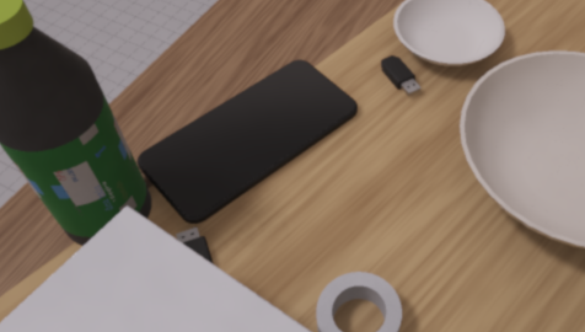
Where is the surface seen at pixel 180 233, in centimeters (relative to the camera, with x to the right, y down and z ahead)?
(-7.3, 4.4, 41.0)

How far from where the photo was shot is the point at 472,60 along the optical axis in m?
0.46

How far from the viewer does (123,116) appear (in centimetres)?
48.7

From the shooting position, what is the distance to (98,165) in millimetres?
358

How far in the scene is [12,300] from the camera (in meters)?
0.40

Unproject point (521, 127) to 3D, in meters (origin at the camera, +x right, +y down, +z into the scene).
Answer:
(0.174, -0.029, 0.441)

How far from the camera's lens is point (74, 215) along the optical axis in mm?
382

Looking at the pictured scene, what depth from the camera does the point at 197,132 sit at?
0.46 metres

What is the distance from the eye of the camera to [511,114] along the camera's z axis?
0.44 meters

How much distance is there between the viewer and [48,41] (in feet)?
1.03

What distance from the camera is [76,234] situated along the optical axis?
1.322ft

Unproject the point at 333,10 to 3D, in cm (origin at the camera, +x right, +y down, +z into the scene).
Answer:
(3.8, -14.2, 54.6)

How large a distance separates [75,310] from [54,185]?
0.290 feet
